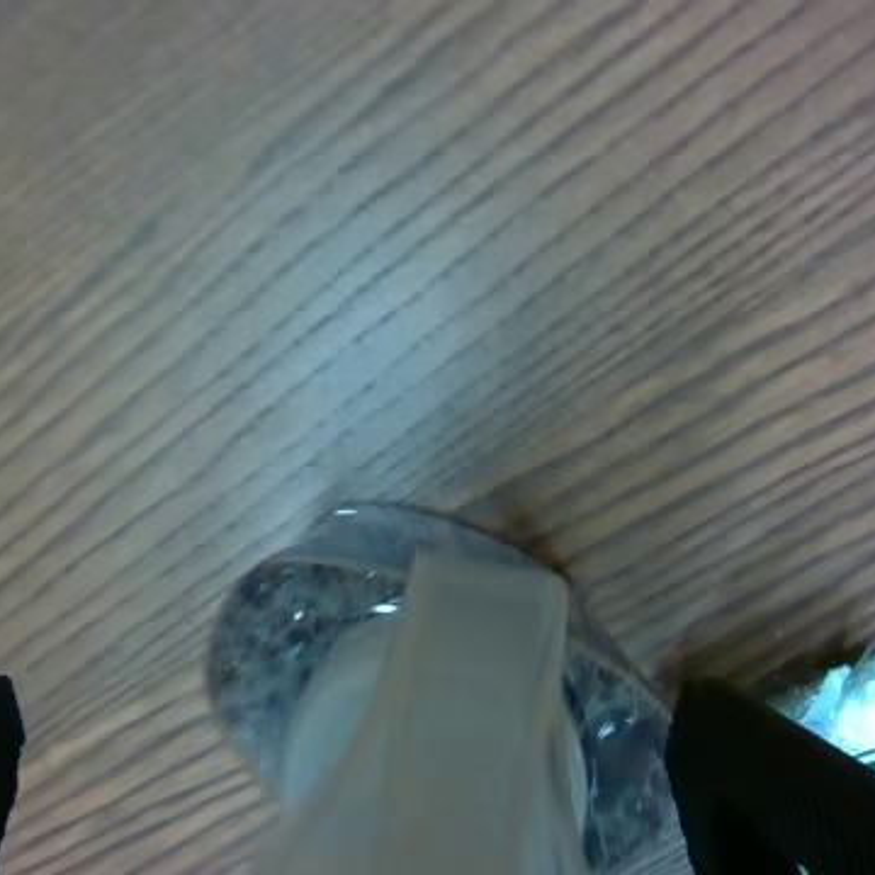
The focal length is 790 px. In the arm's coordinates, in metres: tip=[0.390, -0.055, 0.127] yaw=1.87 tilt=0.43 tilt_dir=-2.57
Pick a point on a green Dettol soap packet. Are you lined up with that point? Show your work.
Green Dettol soap packet: pixel (868, 706)
Going straight down, the gripper lands at: (390, 547)
Gap right in the picture ≈ 0.117 m
Gap up in the picture ≈ -0.031 m
Picture right, in the arm's axes = (cos(yaw), sin(yaw)) = (cos(1.87), sin(1.87)) = (-0.295, 0.956)
Picture up, in the arm's axes = (-sin(yaw), cos(yaw)) = (-0.956, -0.295)
Move = gap right × picture right + gap up × picture up = 0.117 × (-0.295, 0.956) + (-0.031) × (-0.956, -0.295) = (-0.005, 0.121) m
Goal = tip + move = (0.390, -0.055) + (-0.005, 0.121) = (0.385, 0.066) m
Distance to move = √((-0.005)² + 0.121²) = 0.121 m
Lined up (within 0.02 m)? 0.121 ≥ 0.02, so no
